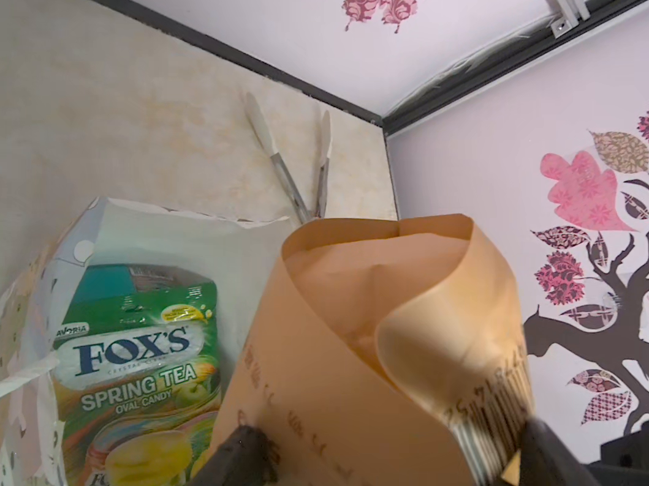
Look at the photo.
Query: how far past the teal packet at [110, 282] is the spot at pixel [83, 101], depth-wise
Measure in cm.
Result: 11.4
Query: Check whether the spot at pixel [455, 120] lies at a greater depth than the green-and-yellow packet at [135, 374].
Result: yes
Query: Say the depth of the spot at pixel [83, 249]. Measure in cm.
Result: 20.4
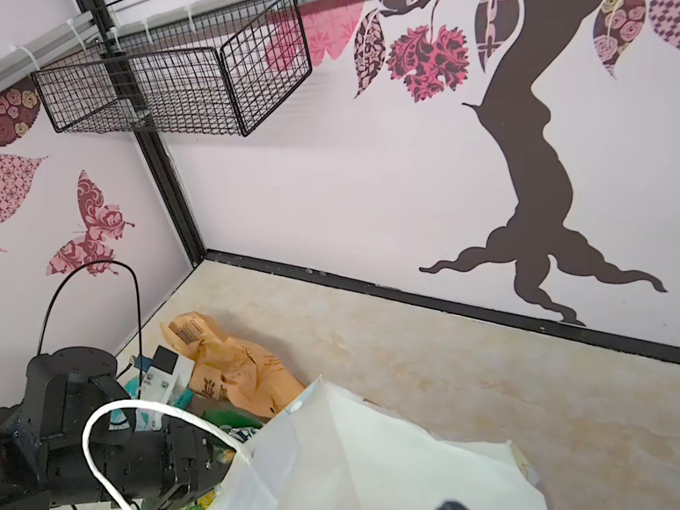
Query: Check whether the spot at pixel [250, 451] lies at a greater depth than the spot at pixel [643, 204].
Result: no
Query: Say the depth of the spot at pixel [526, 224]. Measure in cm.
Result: 63.1
